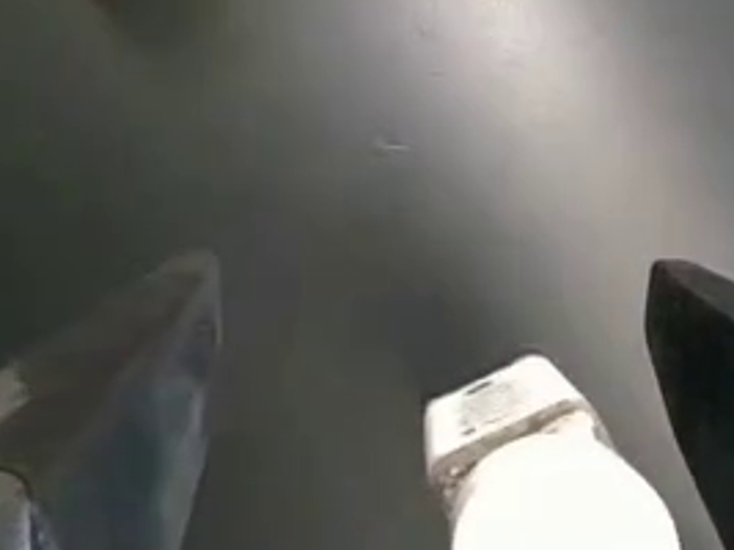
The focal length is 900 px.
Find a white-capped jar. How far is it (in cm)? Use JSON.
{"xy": [553, 518], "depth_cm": 17.7}
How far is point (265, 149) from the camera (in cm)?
30.4
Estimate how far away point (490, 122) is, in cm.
29.9
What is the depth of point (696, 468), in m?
0.095
